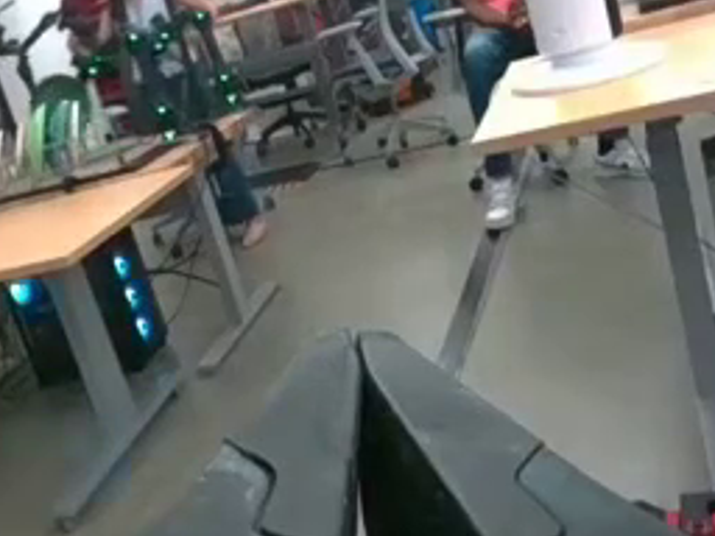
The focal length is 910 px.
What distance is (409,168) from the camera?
4.62 meters

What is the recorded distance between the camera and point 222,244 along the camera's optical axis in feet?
10.40

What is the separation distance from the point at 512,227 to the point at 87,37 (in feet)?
5.62

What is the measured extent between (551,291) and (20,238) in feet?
5.14

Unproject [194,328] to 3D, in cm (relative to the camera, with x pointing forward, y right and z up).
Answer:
(330.7, -60.8, -22.0)

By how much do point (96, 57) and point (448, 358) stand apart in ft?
5.00

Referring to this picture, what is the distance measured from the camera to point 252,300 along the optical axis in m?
3.43

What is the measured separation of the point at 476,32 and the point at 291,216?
1285mm

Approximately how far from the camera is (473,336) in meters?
2.68

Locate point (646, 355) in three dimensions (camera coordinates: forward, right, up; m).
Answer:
(2.319, 0.703, -0.214)

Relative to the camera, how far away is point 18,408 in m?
2.98

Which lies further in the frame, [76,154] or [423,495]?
[76,154]

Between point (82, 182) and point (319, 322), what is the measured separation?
916 millimetres

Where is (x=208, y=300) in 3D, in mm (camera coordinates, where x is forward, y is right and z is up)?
(3561, -599, -126)

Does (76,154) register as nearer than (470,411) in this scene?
No

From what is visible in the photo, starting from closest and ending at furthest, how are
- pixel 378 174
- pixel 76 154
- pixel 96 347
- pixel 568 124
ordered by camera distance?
pixel 568 124, pixel 96 347, pixel 76 154, pixel 378 174

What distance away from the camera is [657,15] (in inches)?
81.74

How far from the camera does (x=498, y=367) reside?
2.48 metres

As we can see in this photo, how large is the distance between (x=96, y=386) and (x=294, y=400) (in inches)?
100.23

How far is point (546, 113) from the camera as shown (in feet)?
5.15

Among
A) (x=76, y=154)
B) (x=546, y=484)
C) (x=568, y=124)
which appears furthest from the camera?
(x=76, y=154)

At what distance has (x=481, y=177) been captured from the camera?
388.5 cm
